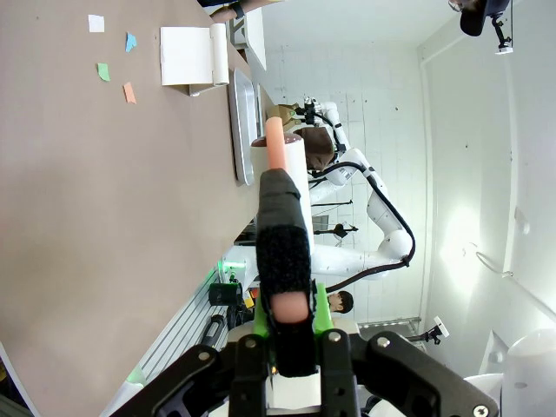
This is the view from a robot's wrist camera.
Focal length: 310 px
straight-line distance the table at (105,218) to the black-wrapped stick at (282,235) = 10.9 in
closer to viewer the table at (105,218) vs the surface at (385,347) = The surface at (385,347)
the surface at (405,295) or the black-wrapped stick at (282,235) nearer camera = The black-wrapped stick at (282,235)
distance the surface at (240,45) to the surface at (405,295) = 166.8 in
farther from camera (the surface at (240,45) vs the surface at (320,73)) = The surface at (320,73)
